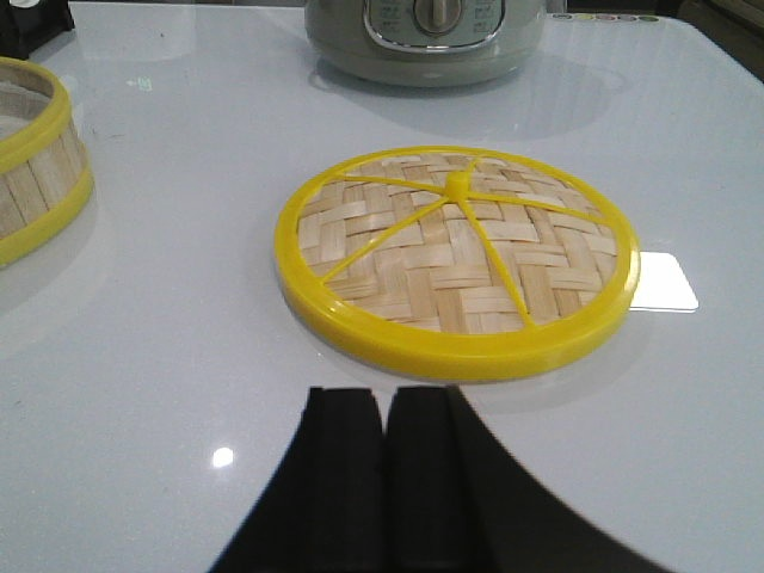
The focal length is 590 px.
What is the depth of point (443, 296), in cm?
30.6
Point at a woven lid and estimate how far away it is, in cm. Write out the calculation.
Position in the image: (451, 263)
Opposite edges: (278, 263), (638, 263)
Size in pixels = 638 - 278 = 360 px
Physical size ≈ 20.7 cm
Distance = focal length × physical size / size in pixels = 590 × 20.7 / 360 = 33.9 cm
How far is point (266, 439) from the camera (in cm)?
26.7
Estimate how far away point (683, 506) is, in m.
0.245
